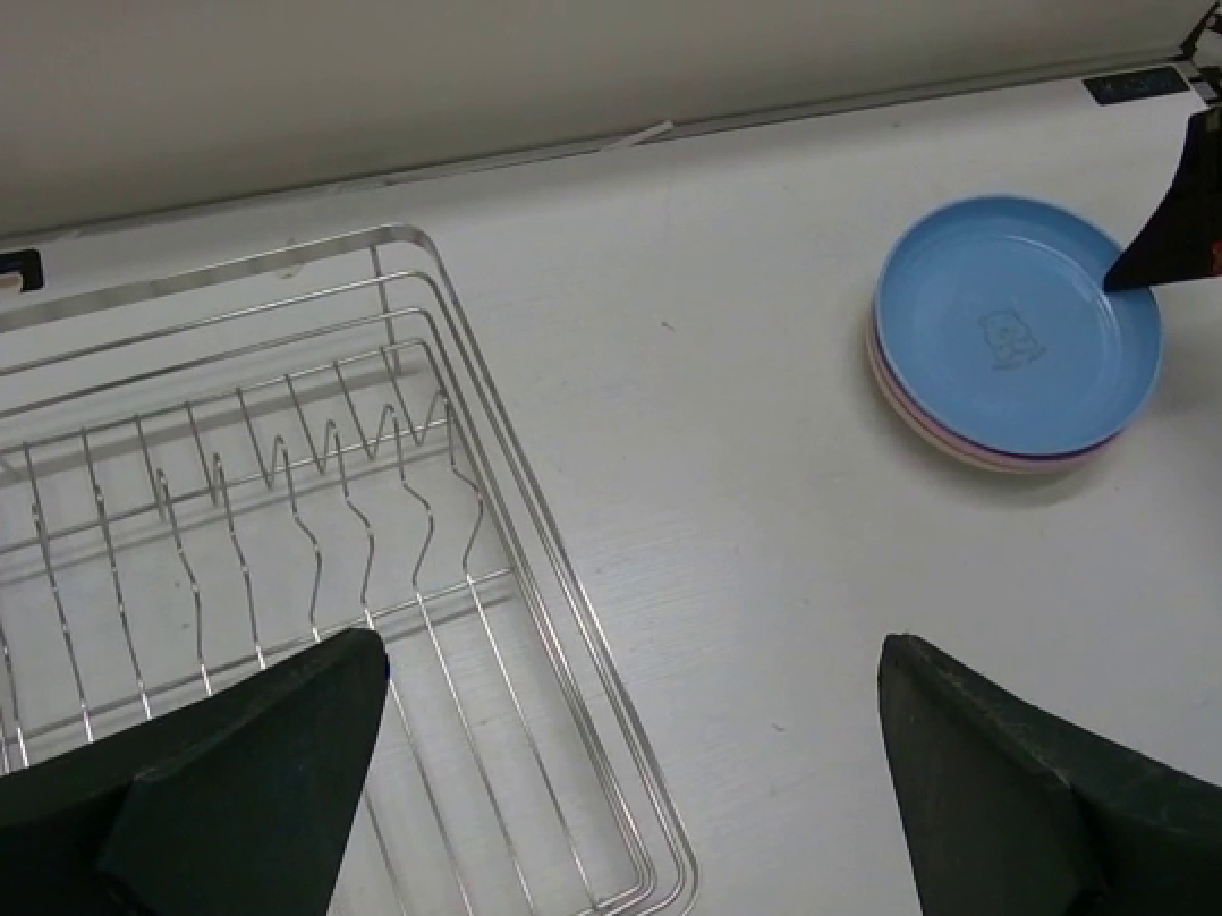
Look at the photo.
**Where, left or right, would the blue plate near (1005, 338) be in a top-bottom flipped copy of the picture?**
right

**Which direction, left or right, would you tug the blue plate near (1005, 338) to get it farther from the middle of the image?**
right

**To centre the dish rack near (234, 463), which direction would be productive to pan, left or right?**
left

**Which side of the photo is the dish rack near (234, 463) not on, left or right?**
right

